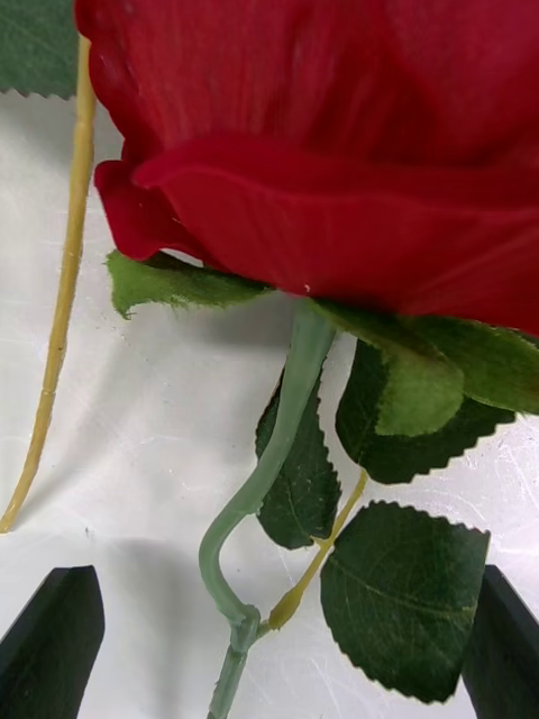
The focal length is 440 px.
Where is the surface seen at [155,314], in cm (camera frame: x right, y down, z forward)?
(-2.5, -1.1, 10.2)

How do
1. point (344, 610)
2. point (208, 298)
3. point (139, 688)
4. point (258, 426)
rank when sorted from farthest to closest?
point (139, 688), point (258, 426), point (344, 610), point (208, 298)

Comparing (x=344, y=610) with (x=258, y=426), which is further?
(x=258, y=426)

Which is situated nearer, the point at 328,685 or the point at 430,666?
the point at 430,666

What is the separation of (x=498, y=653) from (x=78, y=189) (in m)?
0.111

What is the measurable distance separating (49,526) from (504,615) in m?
0.110

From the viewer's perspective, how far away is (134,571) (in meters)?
0.125

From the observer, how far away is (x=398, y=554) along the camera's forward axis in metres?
0.080

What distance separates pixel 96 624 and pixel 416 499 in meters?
0.085

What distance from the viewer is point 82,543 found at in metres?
0.122

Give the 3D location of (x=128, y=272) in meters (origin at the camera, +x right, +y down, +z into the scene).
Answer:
(-0.021, -0.014, 0.068)

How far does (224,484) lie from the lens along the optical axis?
0.117 metres

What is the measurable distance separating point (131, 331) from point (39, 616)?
59 millimetres

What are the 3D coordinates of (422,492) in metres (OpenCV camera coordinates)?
(0.043, 0.036, 0.119)

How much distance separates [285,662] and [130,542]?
65 millimetres

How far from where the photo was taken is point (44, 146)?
9.0cm

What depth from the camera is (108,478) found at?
0.378ft

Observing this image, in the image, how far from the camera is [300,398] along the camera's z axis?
3.05 inches

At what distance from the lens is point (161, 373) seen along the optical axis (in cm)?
10.6

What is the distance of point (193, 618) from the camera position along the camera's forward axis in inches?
5.16

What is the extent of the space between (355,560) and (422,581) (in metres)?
0.014

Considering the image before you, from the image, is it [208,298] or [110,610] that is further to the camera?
[110,610]

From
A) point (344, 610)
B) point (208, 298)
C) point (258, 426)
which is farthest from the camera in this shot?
point (258, 426)
